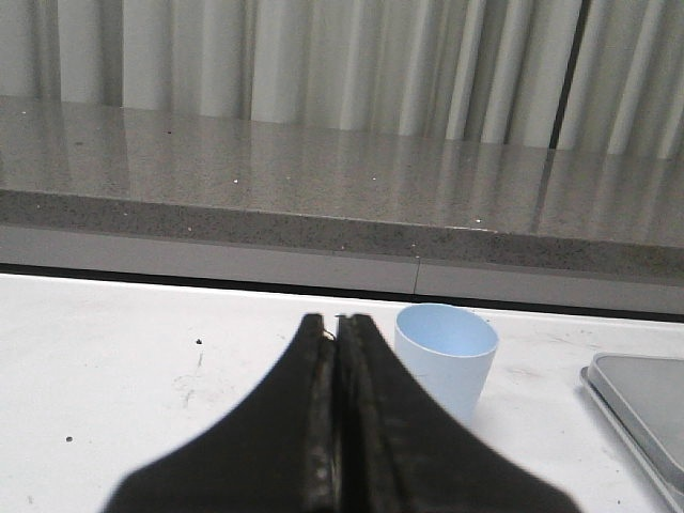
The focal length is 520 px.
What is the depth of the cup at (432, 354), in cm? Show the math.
Real span ≈ 6.9 cm
Opposite edges: (394, 340), (487, 374)
Apparent span = √((487 - 394)² + (374 - 340)²) = 99 px
Distance from the camera = focal length · real span / apparent span = 520 · 6.9 / 99 = 36.2 cm
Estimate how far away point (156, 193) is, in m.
0.58
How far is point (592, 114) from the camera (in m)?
1.20
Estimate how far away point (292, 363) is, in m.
0.10
